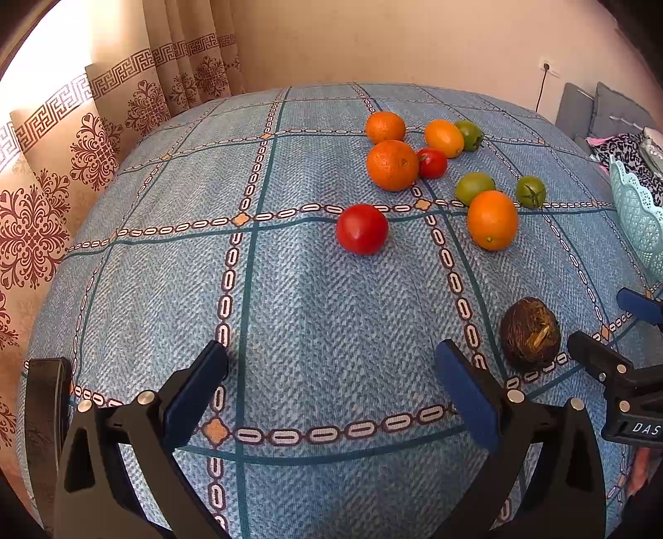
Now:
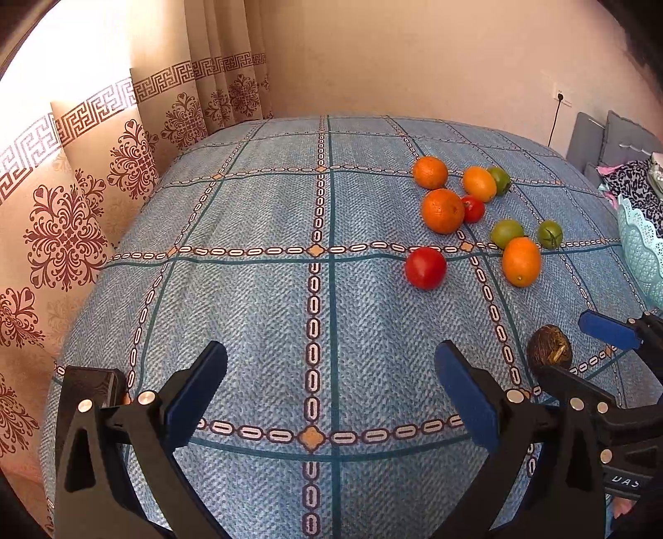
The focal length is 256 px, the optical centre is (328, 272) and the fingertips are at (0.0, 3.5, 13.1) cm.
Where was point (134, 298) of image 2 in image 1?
[80, 286]
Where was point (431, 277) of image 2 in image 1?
[367, 239]
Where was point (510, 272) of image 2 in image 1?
[477, 232]
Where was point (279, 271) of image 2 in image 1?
[200, 245]
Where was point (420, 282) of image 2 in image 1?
[354, 245]
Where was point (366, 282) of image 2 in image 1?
[288, 251]
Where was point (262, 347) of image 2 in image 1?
[173, 328]
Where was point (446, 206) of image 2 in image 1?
[394, 158]
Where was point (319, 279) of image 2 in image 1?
[238, 250]
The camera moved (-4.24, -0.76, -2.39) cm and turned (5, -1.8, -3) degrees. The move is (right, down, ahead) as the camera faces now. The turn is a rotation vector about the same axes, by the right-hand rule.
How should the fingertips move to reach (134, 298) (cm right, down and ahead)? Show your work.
Match in image 1: (80, 286)
Lens distortion: too large to triangulate
Depth: about 16.1 cm
Right of the camera: about -15.6 cm
Down from the camera: about 2.1 cm
From the fingertips = (right, down, depth) - fingertips = (-15.6, 2.1, 16.1) - (0.0, 3.5, 13.1) = (-15.6, -1.4, 3.0) cm
Is that point where the fingertips would close? no
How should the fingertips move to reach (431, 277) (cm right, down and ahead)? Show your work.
Match in image 1: (367, 239)
Lens distortion: too large to triangulate
Depth: about 15.5 cm
Right of the camera: about 6.6 cm
Down from the camera: about 0.4 cm
From the fingertips = (right, down, depth) - fingertips = (6.6, 0.4, 15.5) - (0.0, 3.5, 13.1) = (6.6, -3.1, 2.4) cm
Is that point where the fingertips would close? no
